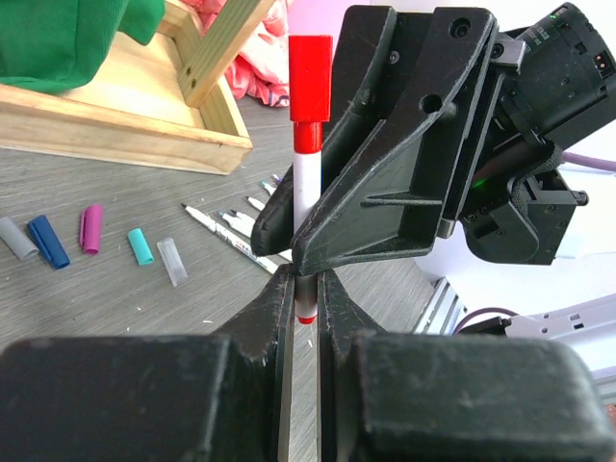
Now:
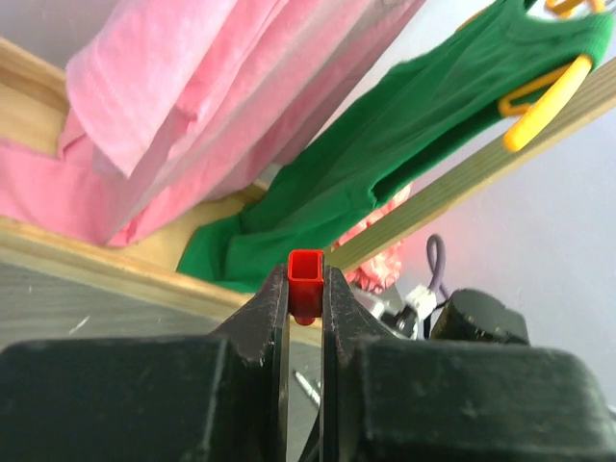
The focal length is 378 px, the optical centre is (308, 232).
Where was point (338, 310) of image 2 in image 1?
on the gripper
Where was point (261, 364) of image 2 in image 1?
on the gripper
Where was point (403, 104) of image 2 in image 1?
out of view
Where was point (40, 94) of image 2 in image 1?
out of view
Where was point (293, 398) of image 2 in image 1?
[190, 239]
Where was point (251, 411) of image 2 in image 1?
on the gripper
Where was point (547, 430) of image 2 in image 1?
on the gripper
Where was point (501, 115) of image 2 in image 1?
out of view
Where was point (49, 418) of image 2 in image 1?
on the gripper
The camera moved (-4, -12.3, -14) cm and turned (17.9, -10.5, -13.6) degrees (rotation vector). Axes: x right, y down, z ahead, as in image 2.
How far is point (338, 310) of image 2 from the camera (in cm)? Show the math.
In image 1: it moves with the camera, so can't triangulate
Depth ~ 9.7 cm
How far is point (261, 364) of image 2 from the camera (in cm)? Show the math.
In image 1: it moves with the camera, so can't triangulate
Depth ~ 4.4 cm
